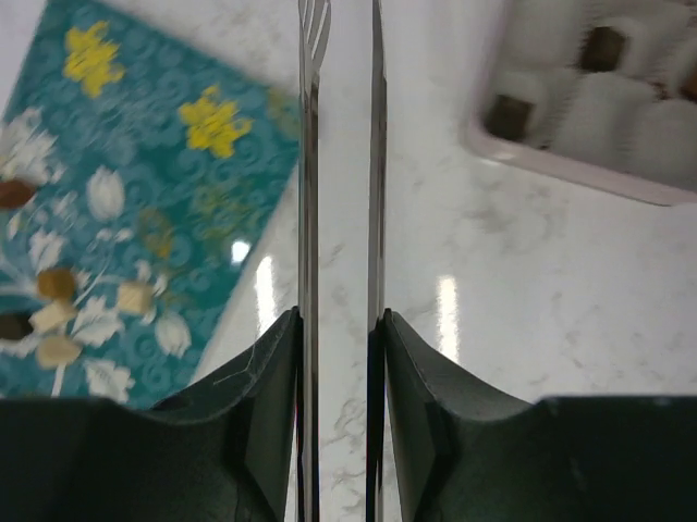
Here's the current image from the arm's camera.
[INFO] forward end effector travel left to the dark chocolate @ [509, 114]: 0.208 m
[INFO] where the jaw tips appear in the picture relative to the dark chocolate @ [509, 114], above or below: Below
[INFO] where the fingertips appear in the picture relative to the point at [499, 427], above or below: Above
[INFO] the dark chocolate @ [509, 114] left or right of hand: Right
